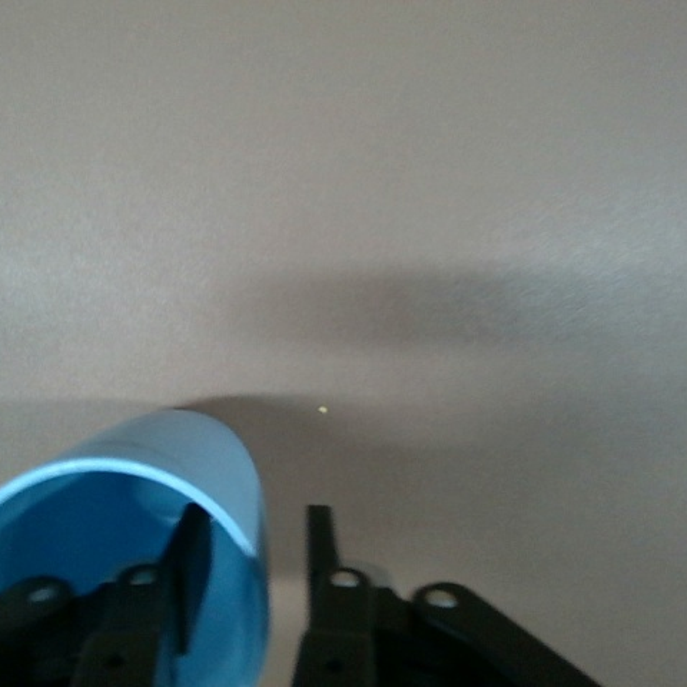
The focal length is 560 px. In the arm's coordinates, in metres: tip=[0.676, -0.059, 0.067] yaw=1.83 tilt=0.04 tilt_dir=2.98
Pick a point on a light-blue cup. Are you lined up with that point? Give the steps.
Light-blue cup: at (103, 550)
Spot straight below the gripper: (257, 559)
Offset right in the image ≈ -0.056 m
Offset up in the image ≈ -0.008 m
Image right, in the arm's axes = (cos(yaw), sin(yaw)) = (cos(1.83), sin(1.83)) = (-0.256, 0.967)
Image up, in the arm's axes = (-sin(yaw), cos(yaw)) = (-0.967, -0.256)
Move = offset right × image right + offset up × image up = -0.056 × (-0.256, 0.967) + (-0.008) × (-0.967, -0.256) = (0.022, -0.052) m
Goal = tip + move = (0.676, -0.059) + (0.022, -0.052) = (0.698, -0.111) m
Distance to move = √(0.022² + (-0.052)²) = 0.056 m
Lined up (within 0.02 m)? 0.056 ≥ 0.02, so no
